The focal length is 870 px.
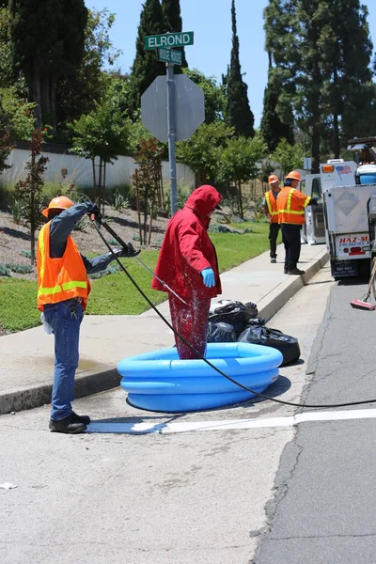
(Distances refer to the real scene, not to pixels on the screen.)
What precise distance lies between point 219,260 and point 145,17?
97.8 feet

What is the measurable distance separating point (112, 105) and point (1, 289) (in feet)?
41.3

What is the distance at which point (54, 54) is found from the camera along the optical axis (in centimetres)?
2983

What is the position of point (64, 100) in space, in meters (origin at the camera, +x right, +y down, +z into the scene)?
(-5.17, -7.60, 36.34)

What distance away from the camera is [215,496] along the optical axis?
16.4ft

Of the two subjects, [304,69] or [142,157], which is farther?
[304,69]

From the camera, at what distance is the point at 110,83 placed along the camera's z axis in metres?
40.9

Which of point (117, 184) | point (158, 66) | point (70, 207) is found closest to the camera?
point (70, 207)

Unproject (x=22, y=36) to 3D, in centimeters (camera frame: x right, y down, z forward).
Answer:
(-565, -837, 2962)

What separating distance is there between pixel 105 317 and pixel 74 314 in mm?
4999

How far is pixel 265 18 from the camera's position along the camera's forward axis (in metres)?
58.8

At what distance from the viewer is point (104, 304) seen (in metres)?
12.4

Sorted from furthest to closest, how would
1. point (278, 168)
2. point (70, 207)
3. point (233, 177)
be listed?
1. point (278, 168)
2. point (233, 177)
3. point (70, 207)

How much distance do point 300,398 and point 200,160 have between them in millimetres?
22746

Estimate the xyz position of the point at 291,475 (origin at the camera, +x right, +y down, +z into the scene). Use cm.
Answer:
(62, 116, 523)

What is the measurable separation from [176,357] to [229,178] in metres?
26.9

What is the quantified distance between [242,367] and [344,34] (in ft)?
178

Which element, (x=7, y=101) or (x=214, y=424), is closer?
(x=214, y=424)

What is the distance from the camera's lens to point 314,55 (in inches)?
2259

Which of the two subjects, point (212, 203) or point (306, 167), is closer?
point (212, 203)

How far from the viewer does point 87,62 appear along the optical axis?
37.3 meters

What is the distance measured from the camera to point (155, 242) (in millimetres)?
20891

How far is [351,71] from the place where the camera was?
5750cm
